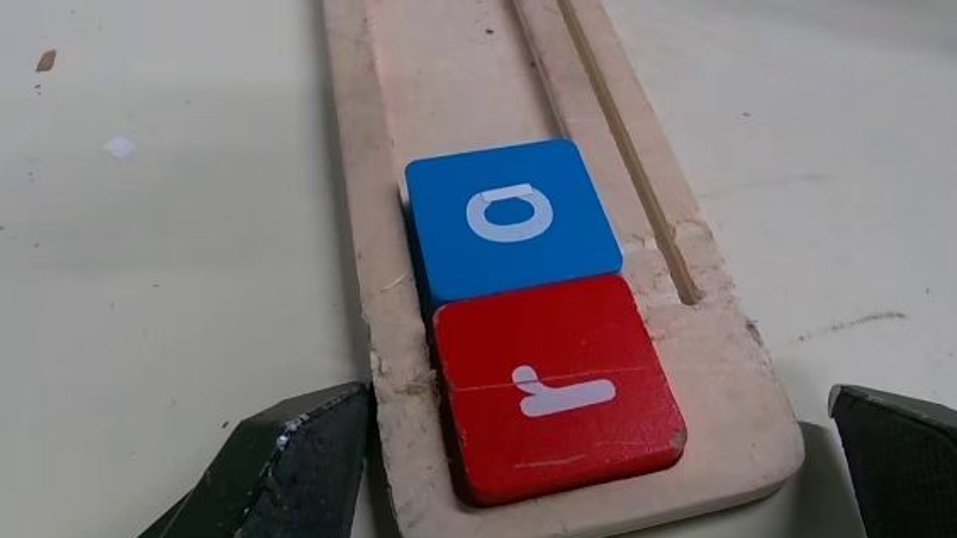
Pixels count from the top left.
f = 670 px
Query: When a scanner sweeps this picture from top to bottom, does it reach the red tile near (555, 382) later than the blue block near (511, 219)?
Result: yes
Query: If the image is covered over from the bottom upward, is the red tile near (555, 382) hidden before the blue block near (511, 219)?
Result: yes
